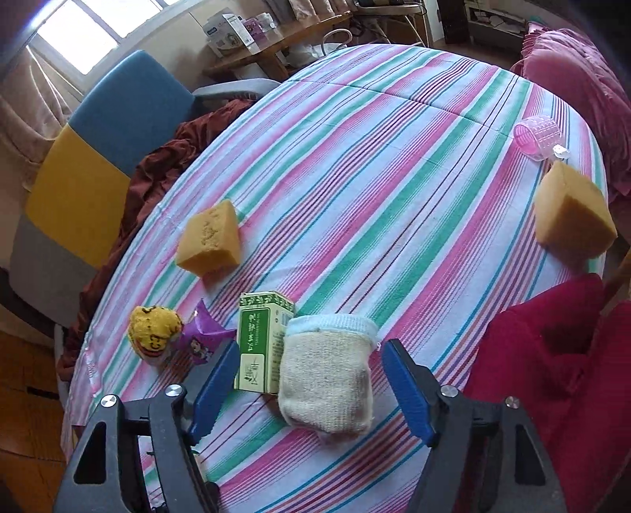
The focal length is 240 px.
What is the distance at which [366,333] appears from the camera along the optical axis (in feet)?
0.44

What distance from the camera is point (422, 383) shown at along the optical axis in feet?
0.25

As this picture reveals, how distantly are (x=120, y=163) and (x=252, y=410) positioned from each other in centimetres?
89.4

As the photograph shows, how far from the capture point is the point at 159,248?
30.1cm

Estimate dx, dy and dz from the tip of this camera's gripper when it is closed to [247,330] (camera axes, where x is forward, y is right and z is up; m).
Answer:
(0.034, -0.045, -0.002)

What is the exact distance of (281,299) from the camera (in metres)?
0.17

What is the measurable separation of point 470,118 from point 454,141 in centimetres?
5.6

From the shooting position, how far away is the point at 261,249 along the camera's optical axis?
22.4 cm

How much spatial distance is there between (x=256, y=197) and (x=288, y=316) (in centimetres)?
14.7

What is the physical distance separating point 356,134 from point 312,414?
0.867 ft

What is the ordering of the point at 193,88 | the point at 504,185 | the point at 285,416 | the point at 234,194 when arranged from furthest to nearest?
1. the point at 193,88
2. the point at 234,194
3. the point at 504,185
4. the point at 285,416

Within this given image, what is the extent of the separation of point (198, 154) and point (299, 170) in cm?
39.2

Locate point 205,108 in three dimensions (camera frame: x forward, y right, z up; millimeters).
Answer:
(673, -386, 613)

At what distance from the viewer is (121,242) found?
18.02 inches

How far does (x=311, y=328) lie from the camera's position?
13.6 centimetres

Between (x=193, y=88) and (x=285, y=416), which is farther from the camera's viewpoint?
(x=193, y=88)

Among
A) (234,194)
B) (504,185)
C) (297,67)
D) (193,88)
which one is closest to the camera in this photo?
(504,185)

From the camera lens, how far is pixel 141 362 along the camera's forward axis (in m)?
0.24

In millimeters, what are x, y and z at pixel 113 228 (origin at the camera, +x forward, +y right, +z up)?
(669, -732, 174)

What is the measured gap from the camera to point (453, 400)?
64 millimetres

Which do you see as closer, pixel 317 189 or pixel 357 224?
pixel 357 224

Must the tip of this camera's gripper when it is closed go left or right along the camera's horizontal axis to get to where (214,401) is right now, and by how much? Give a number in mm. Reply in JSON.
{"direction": "left", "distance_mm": 36}

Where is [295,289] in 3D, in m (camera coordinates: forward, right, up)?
(0.195, -0.012, -0.011)

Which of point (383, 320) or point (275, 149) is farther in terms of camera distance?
point (275, 149)

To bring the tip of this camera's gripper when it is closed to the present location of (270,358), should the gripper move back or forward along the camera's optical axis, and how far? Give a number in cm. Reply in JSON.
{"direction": "forward", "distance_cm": 2.0}

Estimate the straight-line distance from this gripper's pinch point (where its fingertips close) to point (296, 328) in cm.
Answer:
1.8

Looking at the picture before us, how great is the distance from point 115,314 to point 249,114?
409 mm
